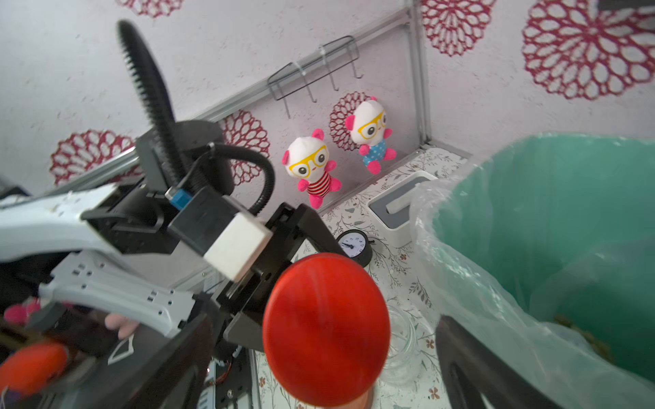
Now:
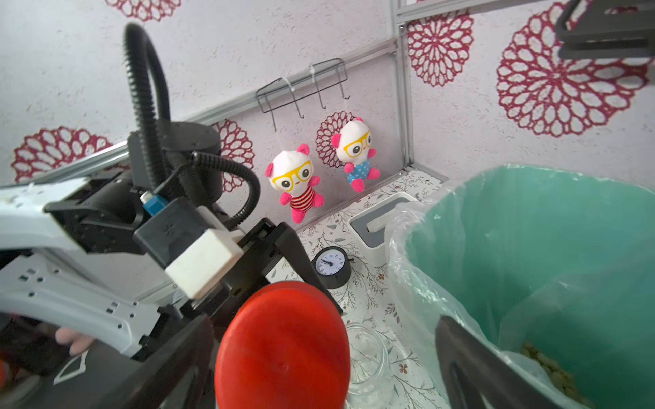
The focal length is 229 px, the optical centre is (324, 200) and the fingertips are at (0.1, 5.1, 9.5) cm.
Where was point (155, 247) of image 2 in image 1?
[191, 236]
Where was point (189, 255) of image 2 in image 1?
[224, 239]
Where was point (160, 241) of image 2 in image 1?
[195, 230]
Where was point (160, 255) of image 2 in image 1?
[196, 243]
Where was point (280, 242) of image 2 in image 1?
[302, 223]
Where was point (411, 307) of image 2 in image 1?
[442, 284]
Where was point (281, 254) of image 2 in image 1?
[304, 236]
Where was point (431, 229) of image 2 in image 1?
[458, 206]
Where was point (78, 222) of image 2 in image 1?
[110, 228]
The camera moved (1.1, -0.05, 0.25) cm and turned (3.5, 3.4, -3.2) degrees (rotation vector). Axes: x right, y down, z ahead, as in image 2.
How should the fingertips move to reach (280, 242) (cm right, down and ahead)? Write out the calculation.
In image 1: (302, 223)
Lens distortion: small
Without the rotation = (302, 223) rotated by (-3.5, -3.4, 3.2) degrees = (286, 236)
Parallax in x = 286 − 280 = 6 px, too small to triangulate
Depth ≈ 19.5 cm
Right of the camera ≈ -3.8 cm
Down from the camera ≈ 3.3 cm
Offset = (right, down, depth) − fingertips = (-3.8, 3.3, 19.5) − (0.1, 5.1, 9.5) = (-3.9, -1.8, 10.0) cm
Would closing now pinch that exact spot? no
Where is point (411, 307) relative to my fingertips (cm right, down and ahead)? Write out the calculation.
In image 1: (442, 284)
Lens distortion: small
Without the rotation = (442, 284) rotated by (-3.5, -3.4, 3.2) degrees = (423, 304)
Parallax in x = 423 − 411 = 12 px
Pixels from centre = 423 − 324 = 99 px
Depth = (focal length × move right − pixels from centre × move ahead) ÷ parallax = (229 × 1.1 − 99 × 0.25) ÷ 12 = (251.9 − 24.75) ÷ 12 = 227.15 ÷ 12 = 18.9 cm
Right of the camera ≈ 7.2 cm
Down from the camera ≈ 8.3 cm
Offset = (right, down, depth) − fingertips = (7.2, 8.3, 18.9) − (0.1, 5.1, 9.5) = (7.1, 3.2, 9.4) cm
Would closing now pinch that exact spot? no
